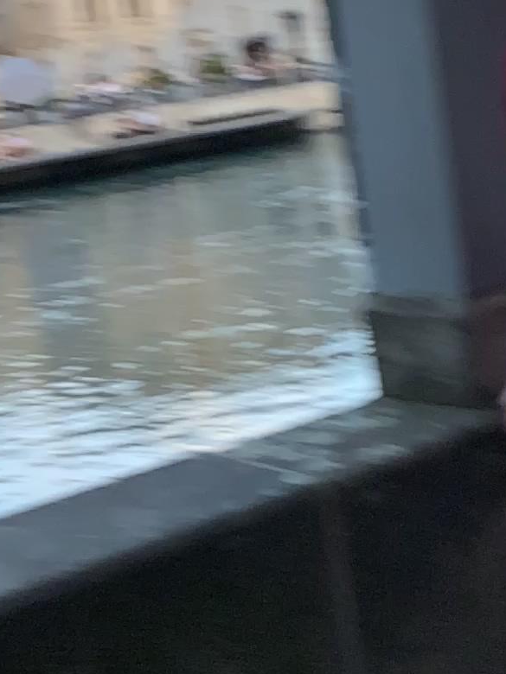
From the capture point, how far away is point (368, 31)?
2755 mm

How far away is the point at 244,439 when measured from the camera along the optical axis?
108 inches

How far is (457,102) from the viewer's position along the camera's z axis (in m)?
2.76

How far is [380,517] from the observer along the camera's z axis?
258 centimetres

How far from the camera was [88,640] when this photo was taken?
2.24 metres

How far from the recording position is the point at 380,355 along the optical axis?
116 inches

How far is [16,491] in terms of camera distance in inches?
102
